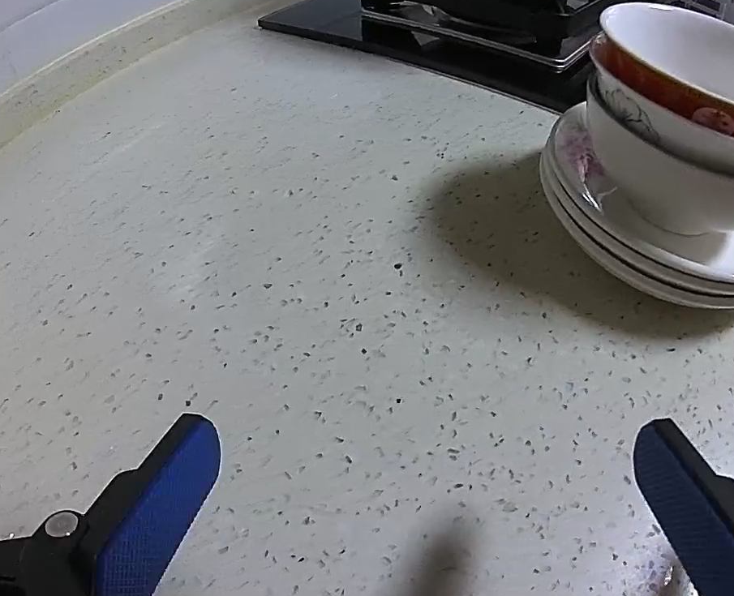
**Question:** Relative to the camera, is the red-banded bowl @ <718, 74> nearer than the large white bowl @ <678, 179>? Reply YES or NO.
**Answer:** NO

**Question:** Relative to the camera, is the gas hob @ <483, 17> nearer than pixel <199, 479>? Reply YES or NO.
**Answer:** NO

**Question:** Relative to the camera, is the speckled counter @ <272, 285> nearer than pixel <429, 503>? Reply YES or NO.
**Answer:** NO

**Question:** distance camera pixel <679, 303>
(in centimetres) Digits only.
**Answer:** 20.5

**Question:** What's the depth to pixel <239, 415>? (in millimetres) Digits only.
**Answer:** 189

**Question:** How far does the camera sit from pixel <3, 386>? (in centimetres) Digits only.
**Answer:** 19.9

